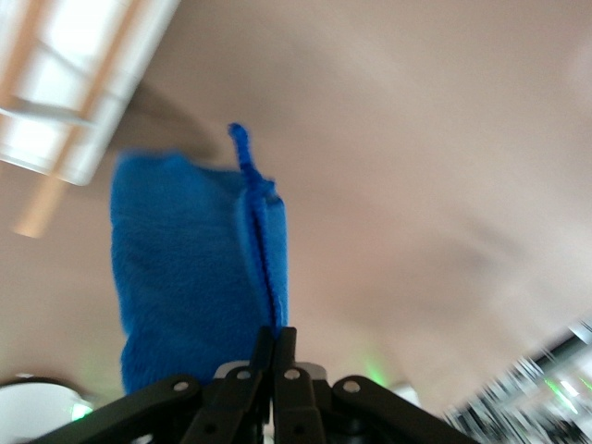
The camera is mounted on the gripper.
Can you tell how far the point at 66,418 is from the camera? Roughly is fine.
0.57 metres from the camera.
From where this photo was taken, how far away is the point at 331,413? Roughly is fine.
The camera is 0.11 metres from the point at 331,413.
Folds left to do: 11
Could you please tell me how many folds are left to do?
11 folds
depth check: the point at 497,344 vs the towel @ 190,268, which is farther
The point at 497,344, it's more distant.
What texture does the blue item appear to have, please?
Soft and fuzzy
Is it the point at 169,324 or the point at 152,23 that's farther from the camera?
The point at 152,23, by depth.
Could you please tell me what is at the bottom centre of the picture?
It is a black gripper with two fingers.
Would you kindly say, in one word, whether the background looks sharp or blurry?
Blurry
